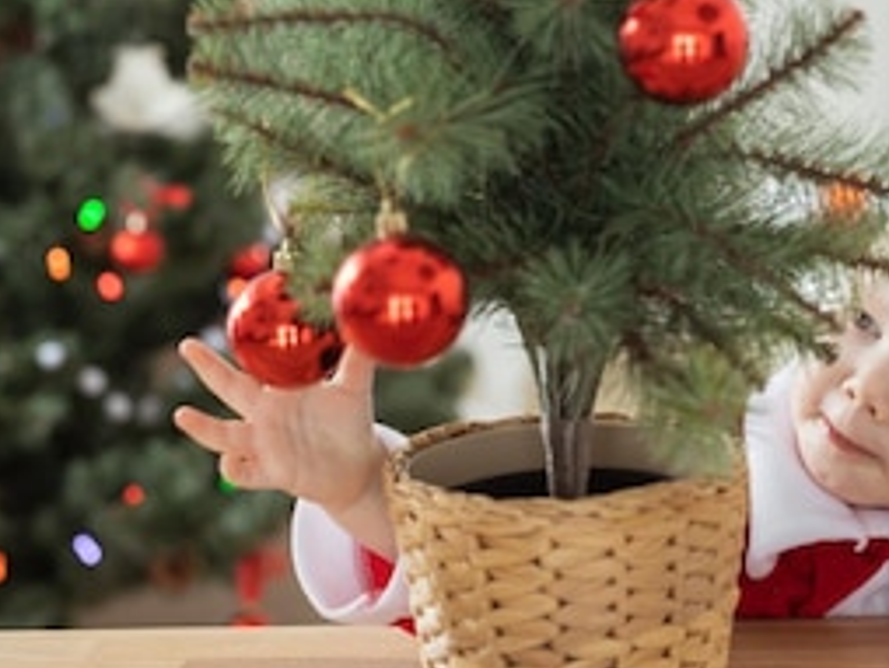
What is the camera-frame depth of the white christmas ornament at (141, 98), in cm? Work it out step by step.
Edges: (91, 105), (199, 105)
Real span parallel to the image plane ≈ 13.9 cm
Span in the image = 199 - 91 = 108 px
Focal length ≈ 2560 px
Depth = focal length · real span / span in the image = 2560 · 13.9 / 108 = 329.5 cm
